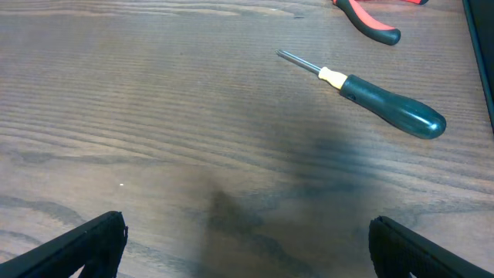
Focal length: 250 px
Q1. If the end effector travels 5.6 centimeters straight along where it's pointed, does it stop short of the dark-handled screwdriver @ 404,111?
A1. Yes

Q2. Need the vertical delta between the gripper's pointing axis and the dark-handled screwdriver @ 404,111 in gripper coordinates. I need it in centimeters. Round it. Leave out the unit. Count up as positive.
A2. 1

Q3. Am I to the right of the dark-handled screwdriver @ 404,111, meaning I should slide left?
A3. No

